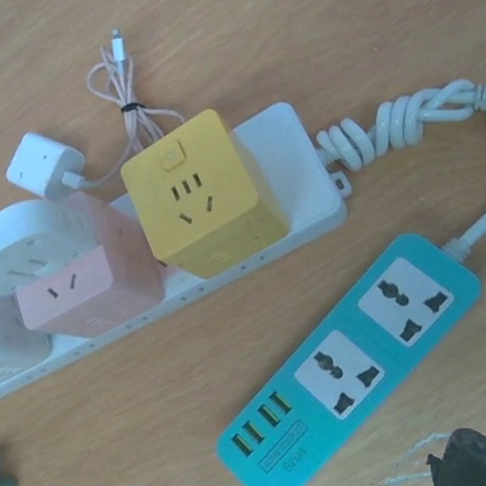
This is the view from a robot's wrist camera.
- If the white power strip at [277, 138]'s image x-coordinate (increasing rightward) were mistakenly reported using the pink block at [113, 283]'s, would the value be too large or too small?
- Too small.
- Which side of the pink block at [113, 283], right or left as the camera sees it, would you poke so that it slides farther from the white power strip?
- Right.
